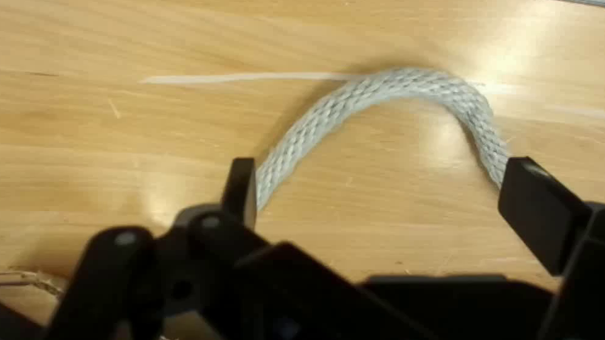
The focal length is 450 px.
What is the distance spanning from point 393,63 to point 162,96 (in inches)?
5.32

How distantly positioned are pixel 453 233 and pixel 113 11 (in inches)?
10.36

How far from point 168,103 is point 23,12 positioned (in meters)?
0.082

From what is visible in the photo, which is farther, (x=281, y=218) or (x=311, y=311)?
(x=281, y=218)

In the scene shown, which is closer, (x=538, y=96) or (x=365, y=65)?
(x=365, y=65)

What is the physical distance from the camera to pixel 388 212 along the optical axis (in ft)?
1.010

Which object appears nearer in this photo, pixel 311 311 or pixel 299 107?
pixel 311 311

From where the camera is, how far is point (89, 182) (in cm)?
26.3

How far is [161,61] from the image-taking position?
0.794 feet

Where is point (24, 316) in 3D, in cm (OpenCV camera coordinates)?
(-14.7, 7.8, 23.9)

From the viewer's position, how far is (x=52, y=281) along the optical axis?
0.252 meters

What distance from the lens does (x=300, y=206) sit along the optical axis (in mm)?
294

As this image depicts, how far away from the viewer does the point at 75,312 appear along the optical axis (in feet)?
0.277

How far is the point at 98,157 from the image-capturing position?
0.844ft

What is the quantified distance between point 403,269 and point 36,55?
272mm

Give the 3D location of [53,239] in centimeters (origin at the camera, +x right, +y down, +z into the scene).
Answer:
(-15.3, 4.3, 27.5)

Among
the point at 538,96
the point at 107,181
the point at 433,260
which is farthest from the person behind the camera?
the point at 433,260

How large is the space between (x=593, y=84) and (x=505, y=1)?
0.292 feet

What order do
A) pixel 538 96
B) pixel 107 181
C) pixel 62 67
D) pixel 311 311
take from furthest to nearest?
pixel 538 96
pixel 107 181
pixel 62 67
pixel 311 311

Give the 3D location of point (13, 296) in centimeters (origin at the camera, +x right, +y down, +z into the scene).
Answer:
(-14.9, 6.5, 23.2)

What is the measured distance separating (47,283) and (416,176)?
22.7 centimetres

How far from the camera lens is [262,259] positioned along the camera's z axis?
92mm

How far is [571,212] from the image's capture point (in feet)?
0.409
